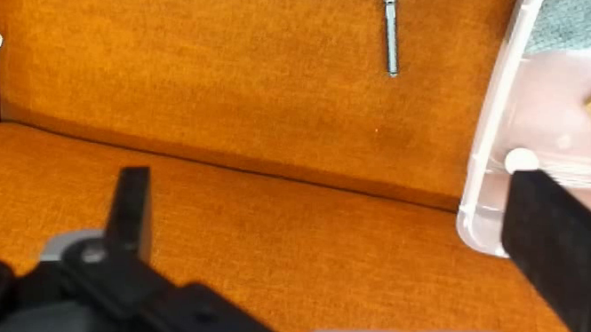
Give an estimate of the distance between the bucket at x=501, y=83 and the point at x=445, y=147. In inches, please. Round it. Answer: roughly 8in
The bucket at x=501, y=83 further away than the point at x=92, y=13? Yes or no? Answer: no
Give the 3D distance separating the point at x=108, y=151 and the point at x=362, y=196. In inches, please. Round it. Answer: roughly 14in
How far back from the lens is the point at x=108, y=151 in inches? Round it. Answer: roughly 36in
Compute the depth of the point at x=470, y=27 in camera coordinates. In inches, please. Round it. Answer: roughly 31in
